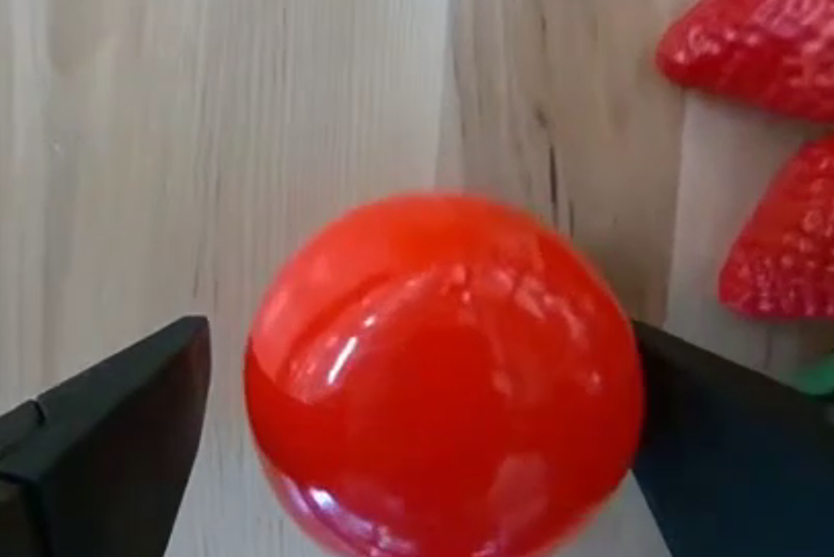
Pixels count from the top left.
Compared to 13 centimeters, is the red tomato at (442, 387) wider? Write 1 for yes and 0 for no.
0

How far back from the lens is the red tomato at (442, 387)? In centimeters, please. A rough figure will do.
About 8 centimeters.

